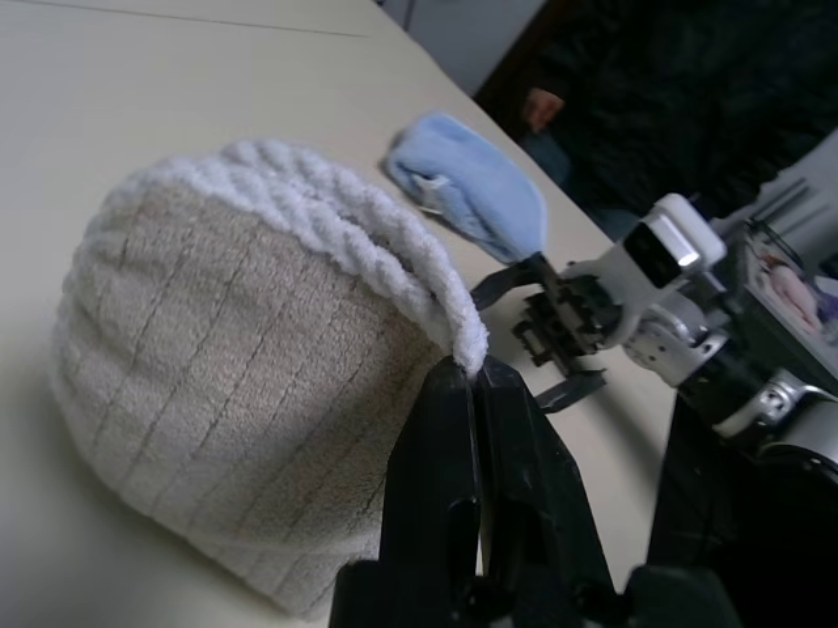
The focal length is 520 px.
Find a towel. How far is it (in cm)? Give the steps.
Position in the image: (464, 182)
Endpoints: (400, 136), (543, 236)
Size in the image = sqrt((543 - 400)**2 + (236 - 136)**2) = 174 px
Real size ~ 17.9 cm
Distance = focal length * real size / size in the image = 520 * 17.9 / 174 = 53.5 cm
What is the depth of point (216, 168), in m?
0.124
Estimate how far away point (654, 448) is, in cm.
49.3
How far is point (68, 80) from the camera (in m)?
0.339
